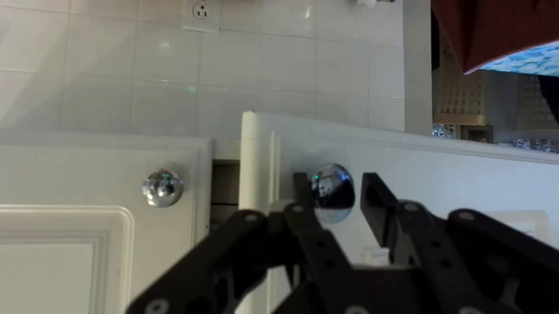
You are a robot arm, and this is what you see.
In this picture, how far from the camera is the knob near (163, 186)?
0.260 meters.
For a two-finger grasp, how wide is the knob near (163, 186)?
0.031 meters.
